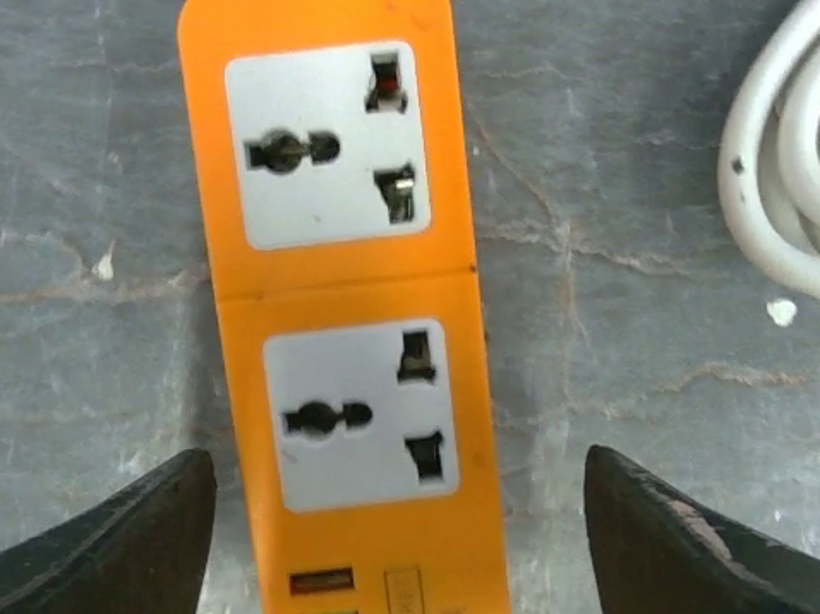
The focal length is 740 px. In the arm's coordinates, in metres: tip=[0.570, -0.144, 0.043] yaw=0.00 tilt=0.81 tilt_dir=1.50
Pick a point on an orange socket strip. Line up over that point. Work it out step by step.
Orange socket strip: pixel (381, 568)
Spot straight below the gripper: (396, 465)
Gap right in the image ≈ -0.003 m
Gap up in the image ≈ -0.019 m
Image right, in the arm's axes = (cos(yaw), sin(yaw)) = (cos(0.00), sin(0.00)) = (1.000, 0.000)
Image up, in the arm's axes = (-sin(yaw), cos(yaw)) = (0.000, 1.000)
Move = gap right × image right + gap up × image up = -0.003 × (1.000, 0.000) + (-0.019) × (0.000, 1.000) = (-0.003, -0.019) m
Goal = tip + move = (0.570, -0.144) + (-0.003, -0.019) = (0.567, -0.163) m
Length of the move = √((-0.003)² + (-0.019)²) = 0.019 m
Lined up before moving (within 0.02 m)? 0.019 < 0.02, so yes
